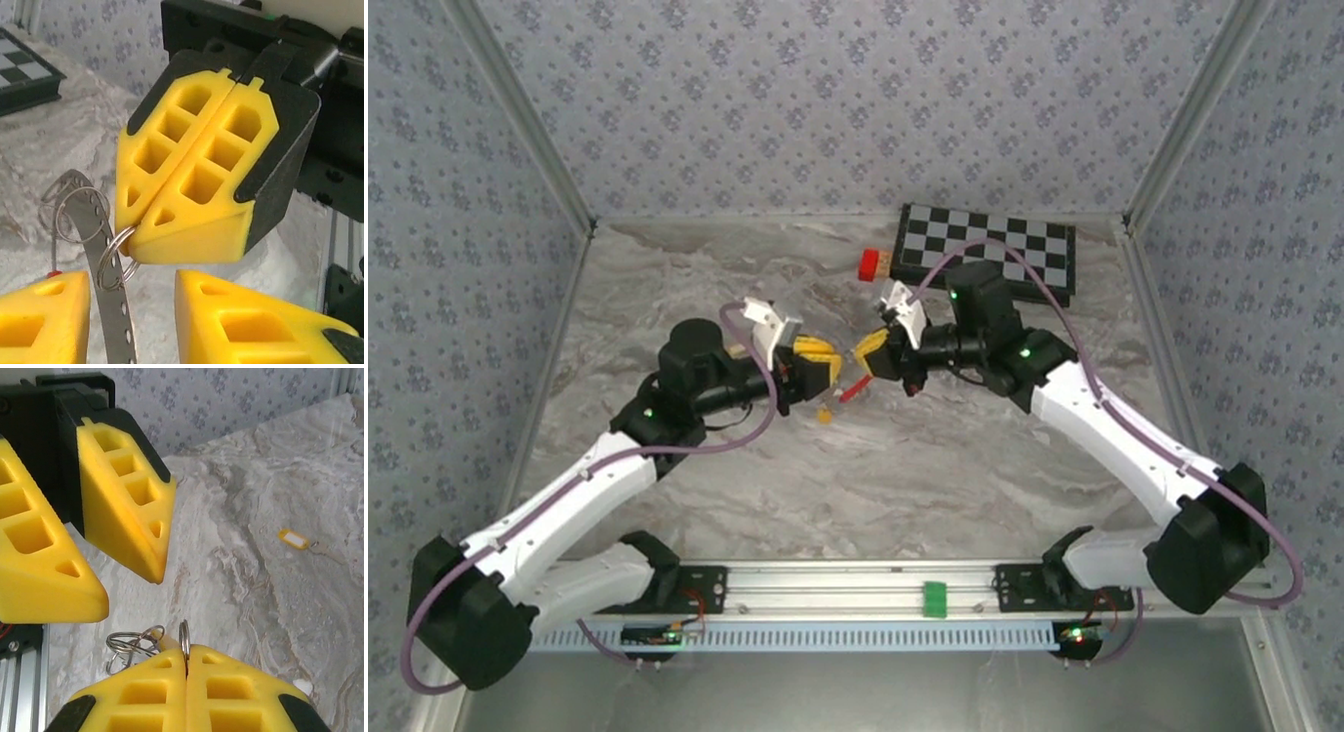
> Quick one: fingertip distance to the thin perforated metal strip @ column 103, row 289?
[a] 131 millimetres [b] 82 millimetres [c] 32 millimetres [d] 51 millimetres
[c] 32 millimetres
